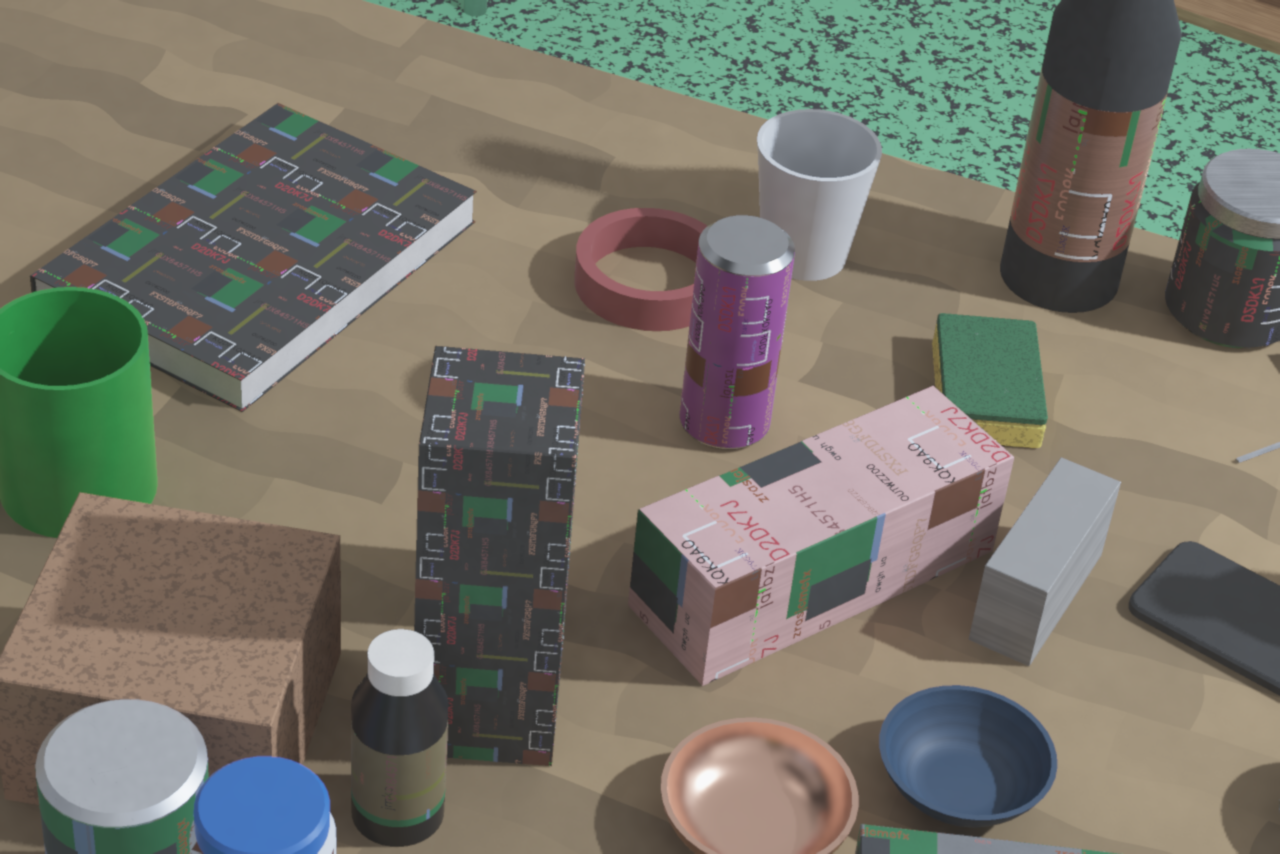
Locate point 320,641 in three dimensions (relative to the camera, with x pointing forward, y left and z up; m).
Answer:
(1.256, 0.158, -0.106)

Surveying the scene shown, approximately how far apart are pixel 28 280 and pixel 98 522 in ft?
1.062

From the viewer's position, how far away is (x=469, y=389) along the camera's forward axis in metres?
1.166

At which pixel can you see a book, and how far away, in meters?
[265,250], 1.533 meters

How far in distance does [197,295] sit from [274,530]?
0.912 ft

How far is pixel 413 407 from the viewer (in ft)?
4.829

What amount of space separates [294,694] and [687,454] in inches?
13.13

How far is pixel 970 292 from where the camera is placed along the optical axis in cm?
159.5

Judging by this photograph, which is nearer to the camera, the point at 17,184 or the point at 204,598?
the point at 204,598

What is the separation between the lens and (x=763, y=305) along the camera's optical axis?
139.3 centimetres

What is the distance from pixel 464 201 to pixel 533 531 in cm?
46.4

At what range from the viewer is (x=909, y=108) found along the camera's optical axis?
3.004 meters

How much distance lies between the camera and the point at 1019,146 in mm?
2961

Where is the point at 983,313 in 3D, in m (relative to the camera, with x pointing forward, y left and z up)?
(1.580, -0.213, 0.071)

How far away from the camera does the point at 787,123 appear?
158.2cm

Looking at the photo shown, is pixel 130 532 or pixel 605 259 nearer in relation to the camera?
pixel 130 532

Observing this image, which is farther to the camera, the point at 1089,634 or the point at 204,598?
the point at 1089,634

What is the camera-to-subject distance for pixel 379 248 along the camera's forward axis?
5.063ft
